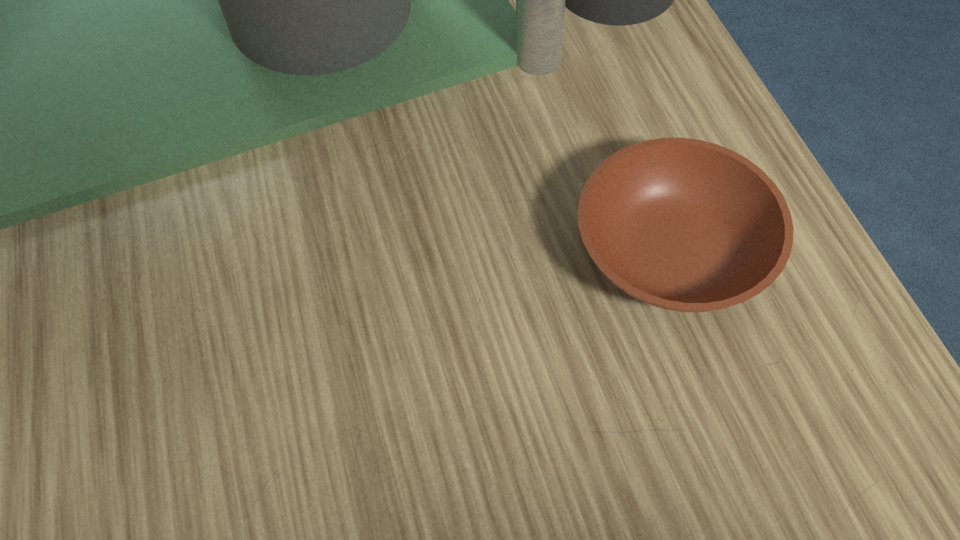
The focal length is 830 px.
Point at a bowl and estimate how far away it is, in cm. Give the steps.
Position in the image: (685, 224)
Edges: (578, 225), (793, 225)
Apparent size = 793 - 578 = 215 px
Physical size: about 7.7 cm
Distance from the camera = focal length * physical size / apparent size = 830 * 7.7 / 215 = 29.7 cm
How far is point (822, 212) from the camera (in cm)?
33.2
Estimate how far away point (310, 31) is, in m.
0.35
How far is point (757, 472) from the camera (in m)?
0.28
